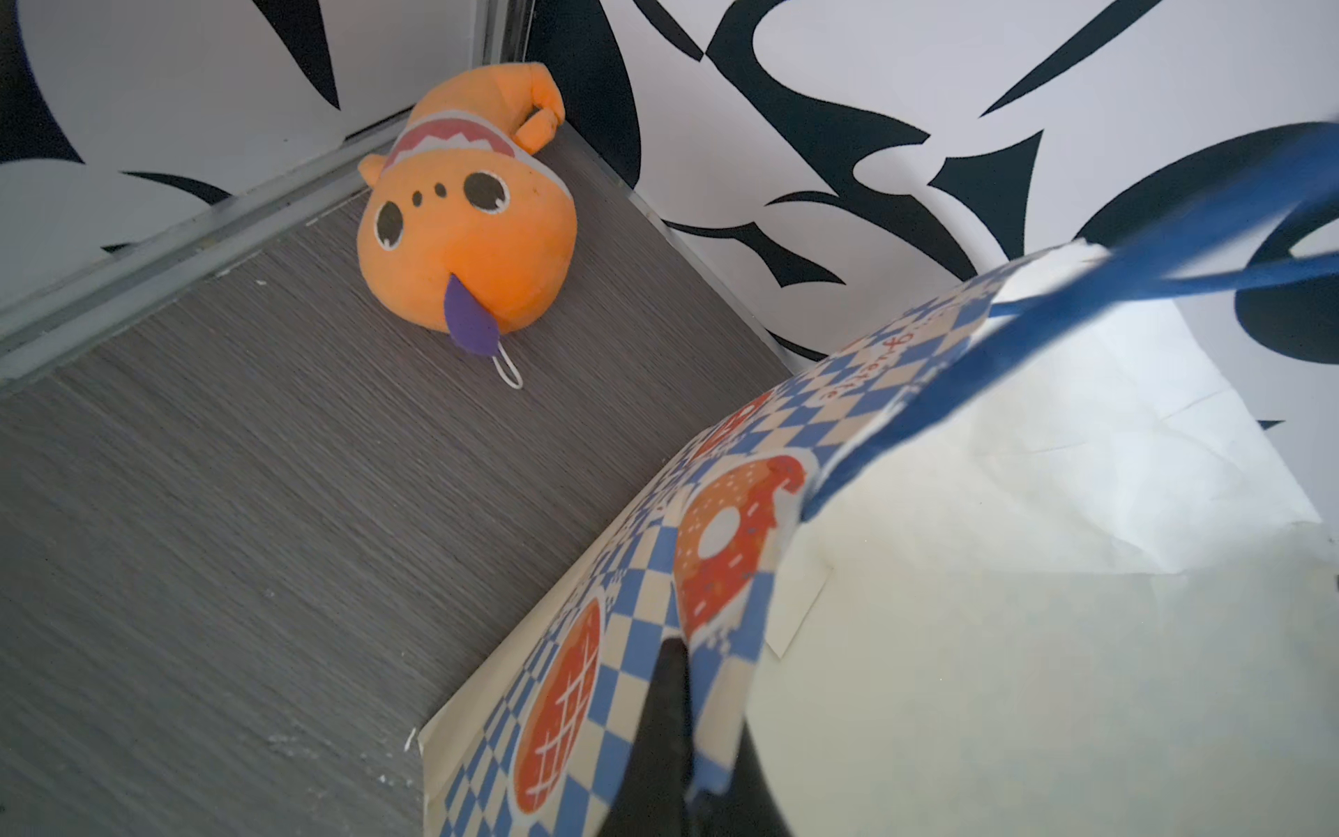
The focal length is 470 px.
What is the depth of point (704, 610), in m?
0.089
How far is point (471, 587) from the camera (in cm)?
28.3
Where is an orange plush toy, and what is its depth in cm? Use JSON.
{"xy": [467, 234], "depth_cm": 24.7}
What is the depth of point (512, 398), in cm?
32.7
